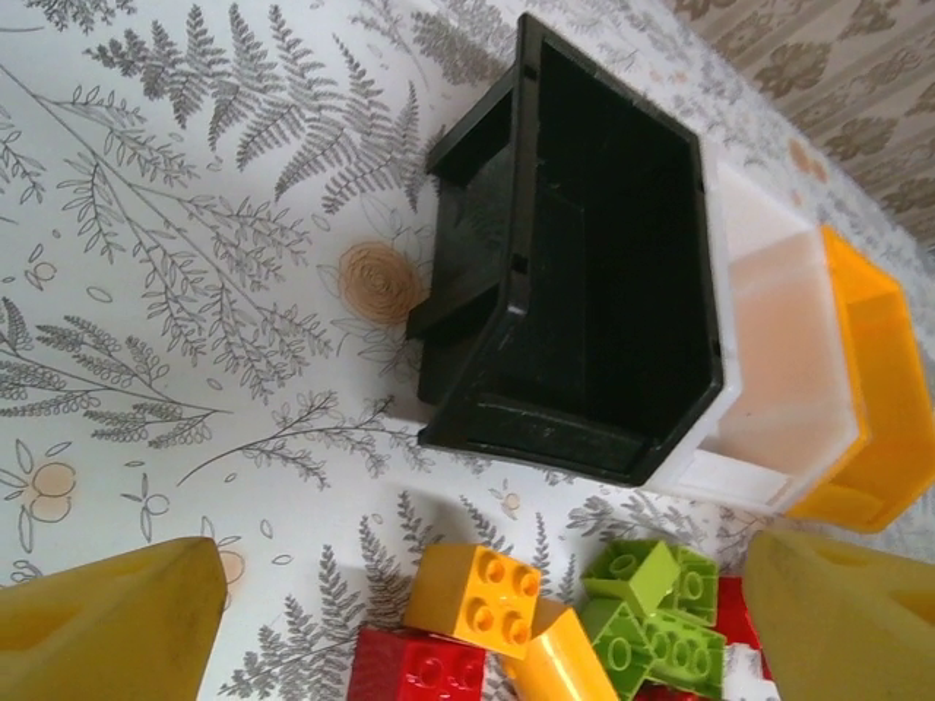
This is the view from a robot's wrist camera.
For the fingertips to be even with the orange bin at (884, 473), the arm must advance 0.244 m.
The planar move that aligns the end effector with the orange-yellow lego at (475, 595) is 0.001 m left and 0.090 m down.
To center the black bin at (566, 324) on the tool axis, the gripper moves 0.048 m right and 0.051 m down.
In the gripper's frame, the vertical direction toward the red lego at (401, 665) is down.
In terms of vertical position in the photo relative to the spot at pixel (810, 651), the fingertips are further up.
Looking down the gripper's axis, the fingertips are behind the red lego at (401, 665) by 0.048 m.
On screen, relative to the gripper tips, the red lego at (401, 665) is lower.
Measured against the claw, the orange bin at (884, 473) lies right.
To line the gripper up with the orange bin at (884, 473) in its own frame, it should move 0.282 m right and 0.174 m down.
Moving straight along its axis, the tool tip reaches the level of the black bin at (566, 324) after 0.216 m.
